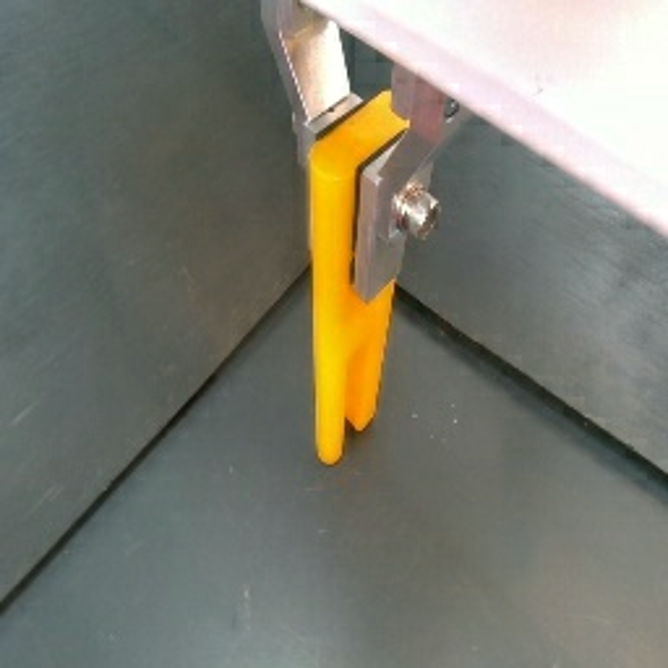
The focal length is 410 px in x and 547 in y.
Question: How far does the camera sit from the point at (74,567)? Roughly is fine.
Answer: 21 cm

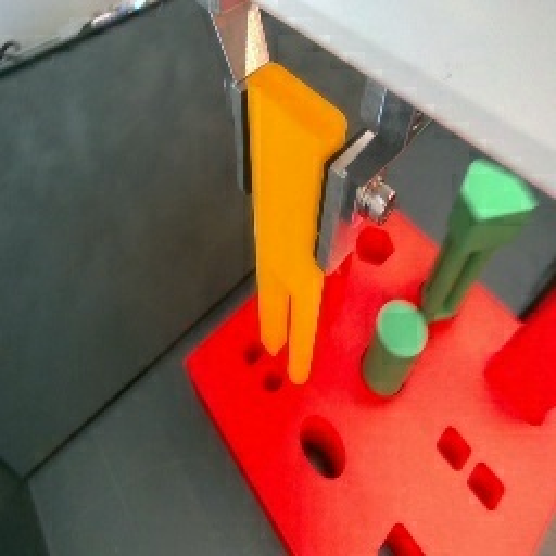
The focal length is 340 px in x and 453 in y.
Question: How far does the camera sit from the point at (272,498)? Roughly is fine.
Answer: 23 cm

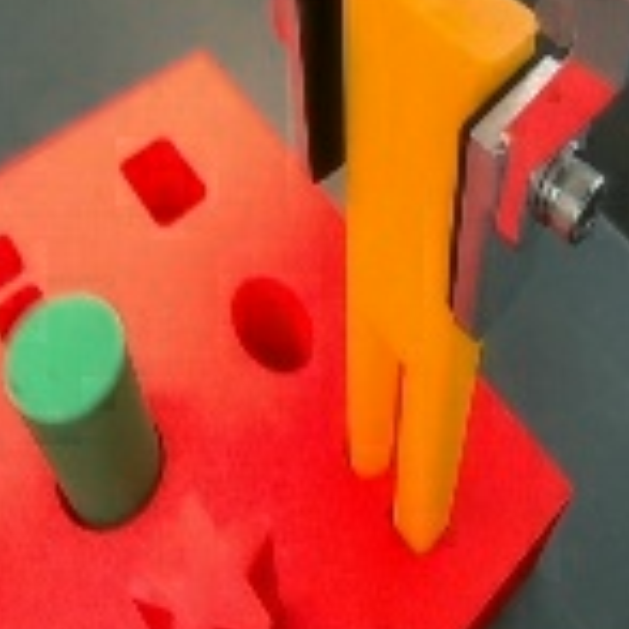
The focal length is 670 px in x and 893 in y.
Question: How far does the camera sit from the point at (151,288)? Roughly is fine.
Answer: 26 cm

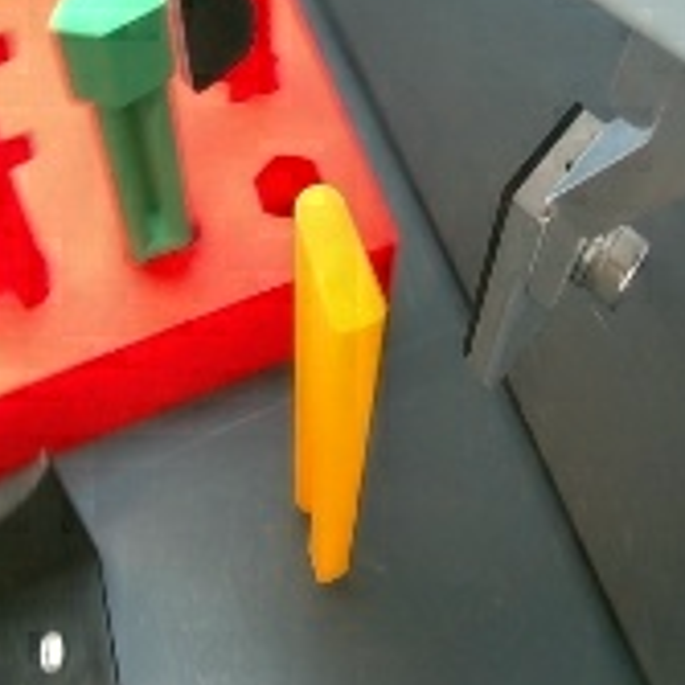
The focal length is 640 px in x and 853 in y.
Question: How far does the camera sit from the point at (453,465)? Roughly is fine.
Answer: 32 cm

